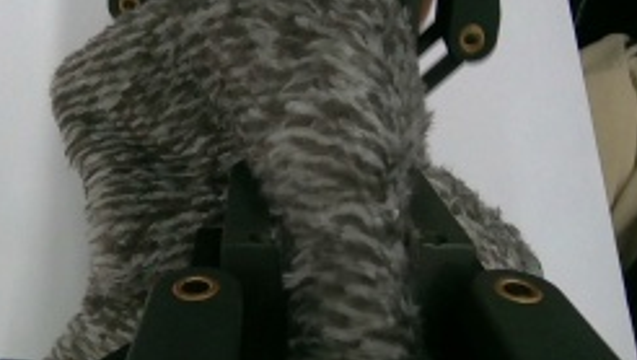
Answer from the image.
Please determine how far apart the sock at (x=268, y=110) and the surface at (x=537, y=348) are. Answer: Close to 4.6 cm.
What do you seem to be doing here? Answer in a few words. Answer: Grasping a soft, fuzzy item
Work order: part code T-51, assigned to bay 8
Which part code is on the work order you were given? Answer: T-51
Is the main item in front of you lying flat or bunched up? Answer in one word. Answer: Bunched
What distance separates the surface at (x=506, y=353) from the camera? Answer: Around 6.2 cm.
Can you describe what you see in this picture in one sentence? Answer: A fuzzy item with grey and brown stripes sits between the dark jaws of a gripper, over a white surface.
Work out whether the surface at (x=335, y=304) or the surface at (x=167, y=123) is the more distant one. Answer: The surface at (x=167, y=123) is the more distant one.
